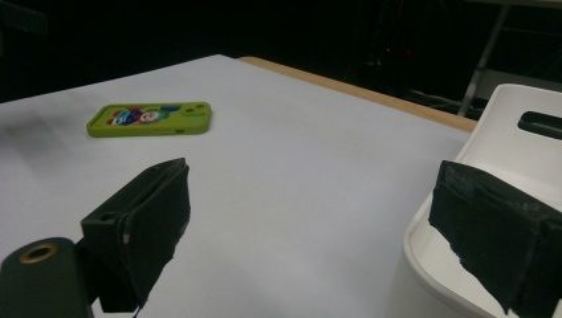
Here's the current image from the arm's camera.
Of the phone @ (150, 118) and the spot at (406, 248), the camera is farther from the phone @ (150, 118).
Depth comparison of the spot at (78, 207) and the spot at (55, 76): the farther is the spot at (55, 76).
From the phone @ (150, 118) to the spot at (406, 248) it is 14.2 inches.
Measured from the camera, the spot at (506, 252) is 2.6 inches away.
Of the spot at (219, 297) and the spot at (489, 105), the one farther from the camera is the spot at (489, 105).
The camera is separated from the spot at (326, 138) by 14.6 inches.
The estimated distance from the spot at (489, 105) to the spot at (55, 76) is 44.2 inches.
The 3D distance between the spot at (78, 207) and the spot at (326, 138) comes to 10.9 inches.
